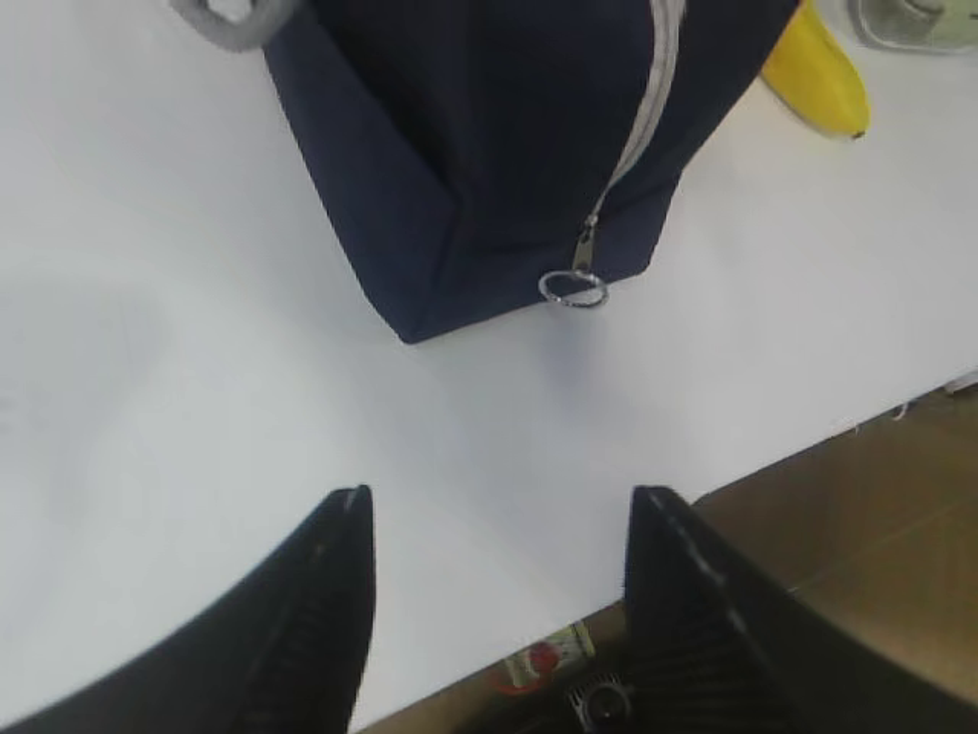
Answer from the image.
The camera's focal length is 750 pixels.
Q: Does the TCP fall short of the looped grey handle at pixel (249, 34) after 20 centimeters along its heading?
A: nope
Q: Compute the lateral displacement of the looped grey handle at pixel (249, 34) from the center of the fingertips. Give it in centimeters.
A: 7.8 centimeters to the left
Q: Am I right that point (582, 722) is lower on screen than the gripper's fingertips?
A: yep
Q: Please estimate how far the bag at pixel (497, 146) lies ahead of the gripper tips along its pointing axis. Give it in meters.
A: 0.135 meters
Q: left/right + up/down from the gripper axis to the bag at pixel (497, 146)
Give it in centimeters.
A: 0.1 centimeters to the left / 5.0 centimeters up
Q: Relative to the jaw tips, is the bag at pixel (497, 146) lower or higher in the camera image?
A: higher
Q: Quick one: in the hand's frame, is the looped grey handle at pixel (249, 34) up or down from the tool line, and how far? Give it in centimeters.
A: 8.1 centimeters up
